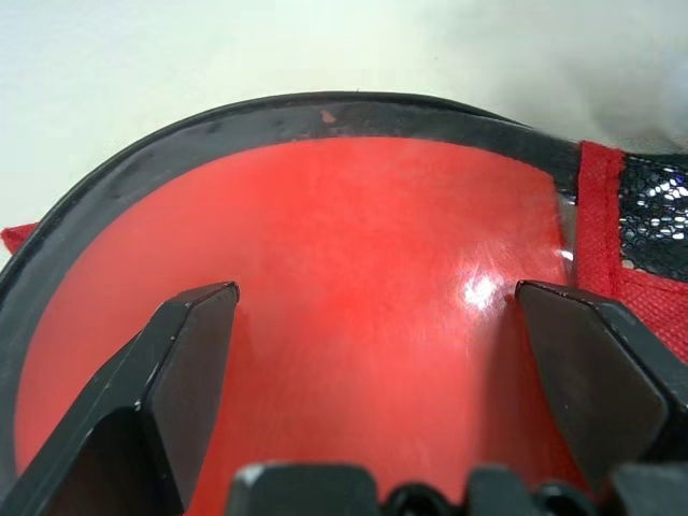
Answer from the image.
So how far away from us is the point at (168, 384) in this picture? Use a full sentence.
The range from the camera to the point at (168, 384) is 63 millimeters.
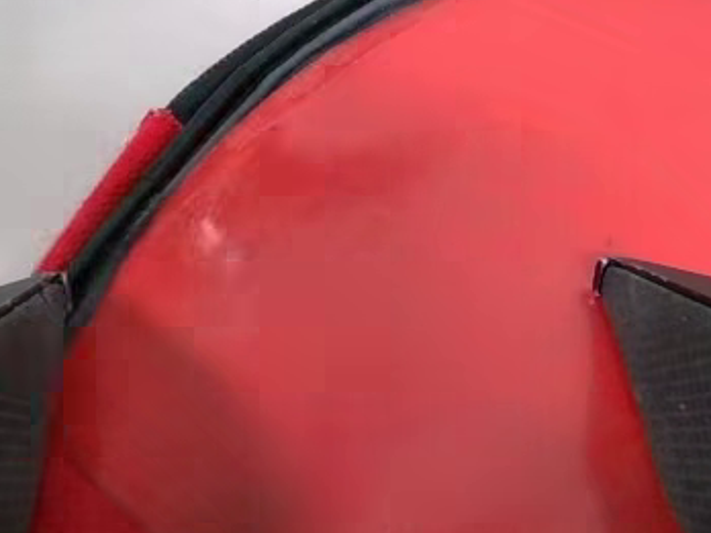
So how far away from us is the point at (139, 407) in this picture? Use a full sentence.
The range from the camera to the point at (139, 407) is 93 millimeters.
